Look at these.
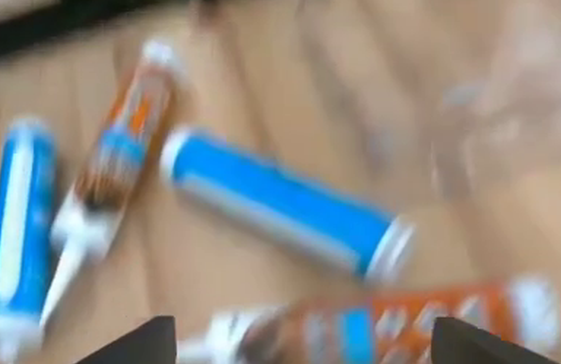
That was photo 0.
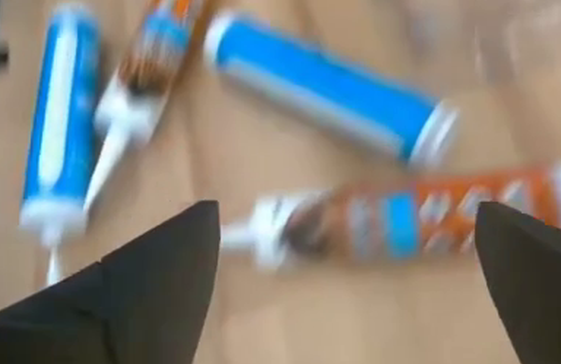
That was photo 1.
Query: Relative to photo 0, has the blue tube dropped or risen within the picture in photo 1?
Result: risen
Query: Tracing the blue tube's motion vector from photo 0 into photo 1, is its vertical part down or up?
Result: up
